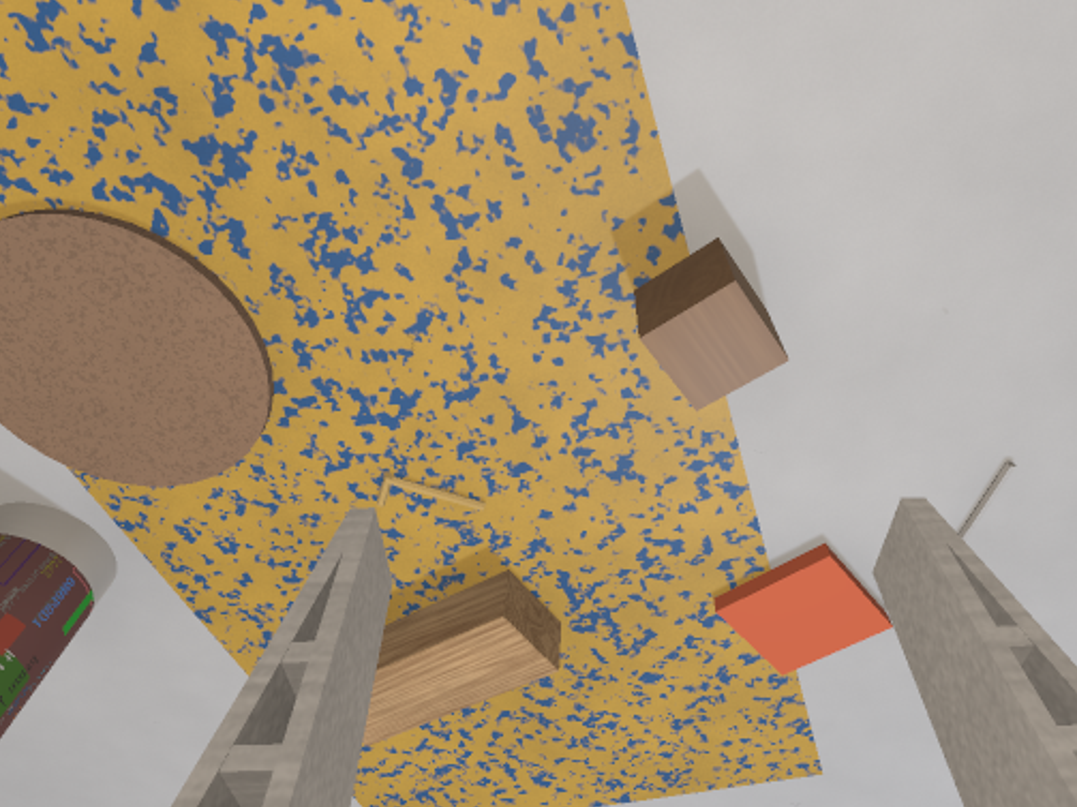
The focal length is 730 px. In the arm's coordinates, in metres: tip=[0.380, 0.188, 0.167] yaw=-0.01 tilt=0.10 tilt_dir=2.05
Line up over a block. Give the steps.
Block: pixel (707, 326)
Going straight down, the gripper lands at: (614, 225)
Offset right in the image ≈ 0.023 m
Offset up in the image ≈ -0.016 m
Image right, in the arm's axes = (cos(yaw), sin(yaw)) = (cos(-0.01), sin(-0.01)) = (1.000, -0.010)
Image up, in the arm's axes = (-sin(yaw), cos(yaw)) = (0.010, 1.000)
Move = offset right * image right + offset up * image up = 0.023 * (1.000, -0.010) + (-0.016) * (0.010, 1.000) = (0.023, -0.016) m
Target = tip + move = (0.380, 0.188) + (0.023, -0.016) = (0.403, 0.172) m
Distance to move = sqrt(0.023^2 + (-0.016)^2) = 0.028 m
Lined up before moving (within 0.02 m)? 0.028 >= 0.02, so no
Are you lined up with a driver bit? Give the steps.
Driver bit: pixel (986, 499)
Going straight down, the gripper lands at: (614, 225)
Offset right in the image ≈ 0.126 m
Offset up in the image ≈ -0.095 m
Image right, in the arm's axes = (cos(yaw), sin(yaw)) = (cos(-0.01), sin(-0.01)) = (1.000, -0.010)
Image up, in the arm's axes = (-sin(yaw), cos(yaw)) = (0.010, 1.000)
Move = offset right * image right + offset up * image up = 0.126 * (1.000, -0.010) + (-0.095) * (0.010, 1.000) = (0.125, -0.096) m
Target = tip + move = (0.380, 0.188) + (0.125, -0.096) = (0.505, 0.092) m
Distance to move = sqrt(0.125^2 + (-0.096)^2) = 0.158 m
Lined up (within 0.02 m)? 0.158 >= 0.02, so no
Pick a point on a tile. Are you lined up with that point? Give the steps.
Tile: pixel (804, 611)
Going straight down, the gripper lands at: (614, 225)
Offset right in the image ≈ 0.073 m
Offset up in the image ≈ -0.146 m
Image right, in the arm's axes = (cos(yaw), sin(yaw)) = (cos(-0.01), sin(-0.01)) = (1.000, -0.010)
Image up, in the arm's axes = (-sin(yaw), cos(yaw)) = (0.010, 1.000)
Move = offset right * image right + offset up * image up = 0.073 * (1.000, -0.010) + (-0.146) * (0.010, 1.000) = (0.072, -0.147) m
Target = tip + move = (0.380, 0.188) + (0.072, -0.147) = (0.452, 0.041) m
Distance to move = sqrt(0.072^2 + (-0.147)^2) = 0.164 m
Lined up (within 0.02 m)? 0.164 >= 0.02, so no
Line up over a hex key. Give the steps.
Hex key: pixel (425, 491)
Going straight down, the gripper lands at: (614, 225)
Offset right in the image ≈ -0.061 m
Offset up in the image ≈ -0.094 m
Image right, in the arm's axes = (cos(yaw), sin(yaw)) = (cos(-0.01), sin(-0.01)) = (1.000, -0.010)
Image up, in the arm's axes = (-sin(yaw), cos(yaw)) = (0.010, 1.000)
Move = offset right * image right + offset up * image up = -0.061 * (1.000, -0.010) + (-0.094) * (0.010, 1.000) = (-0.062, -0.093) m
Target = tip + move = (0.380, 0.188) + (-0.062, -0.093) = (0.318, 0.095) m
Distance to move = sqrt((-0.062)^2 + (-0.093)^2) = 0.112 m
Lined up before moving (within 0.02 m)? 0.112 >= 0.02, so no
